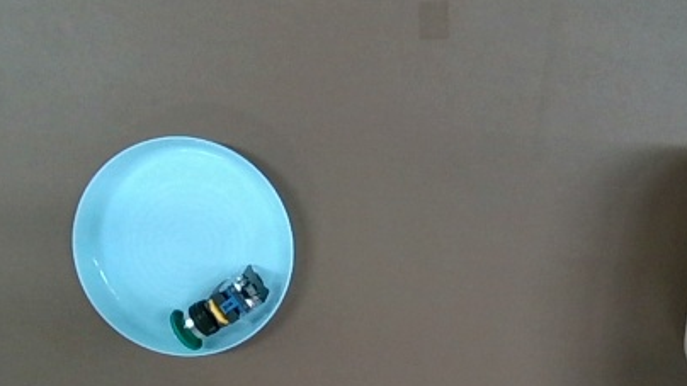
Let me know the depth of the plate at pixel (164, 225).
a: 25.9cm
b: 55.6cm
Answer: b
Looking at the plate at pixel (164, 225), how wide is it?
a: 18.6cm
b: 37.9cm
Answer: a
i need the depth for the switch at pixel (223, 308)
a: 52.7cm
b: 34.1cm
c: 126.1cm
d: 81.5cm
Answer: a
In three-dimensional space, how far apart are the plate at pixel (164, 225) and the switch at pixel (223, 308)?
a: 9.2cm
b: 4.2cm
Answer: a
